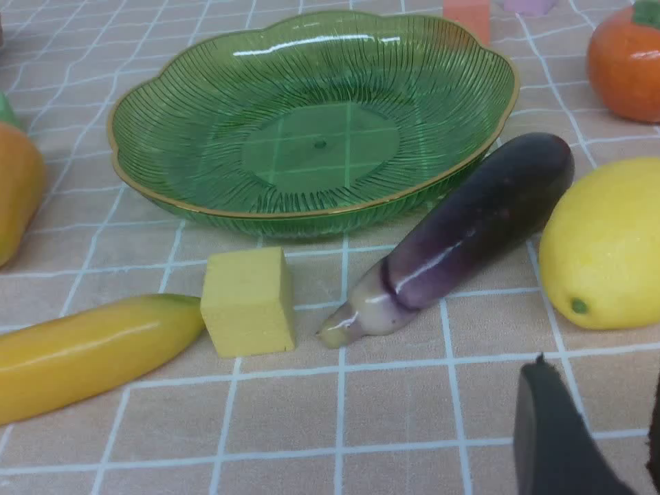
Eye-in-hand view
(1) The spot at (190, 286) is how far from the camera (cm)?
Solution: 33.6 cm.
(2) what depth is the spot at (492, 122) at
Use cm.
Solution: 35.0 cm.
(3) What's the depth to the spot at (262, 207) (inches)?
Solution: 14.6 in.
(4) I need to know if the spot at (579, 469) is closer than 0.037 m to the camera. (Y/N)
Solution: N.
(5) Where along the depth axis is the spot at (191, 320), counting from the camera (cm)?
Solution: 29.0 cm.
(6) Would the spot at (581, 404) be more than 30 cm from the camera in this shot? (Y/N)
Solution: N.
